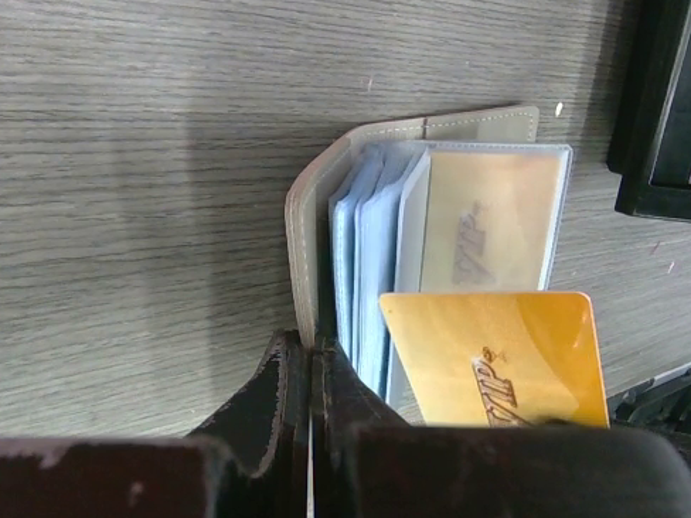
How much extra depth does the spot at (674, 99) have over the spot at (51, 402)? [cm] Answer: 7.2 cm.
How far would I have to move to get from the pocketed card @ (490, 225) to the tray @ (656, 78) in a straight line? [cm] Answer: 10.1 cm.
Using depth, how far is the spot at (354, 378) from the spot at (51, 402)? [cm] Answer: 10.3 cm.
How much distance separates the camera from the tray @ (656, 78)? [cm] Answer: 23.0 cm.
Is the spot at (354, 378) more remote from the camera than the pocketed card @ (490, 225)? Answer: No.
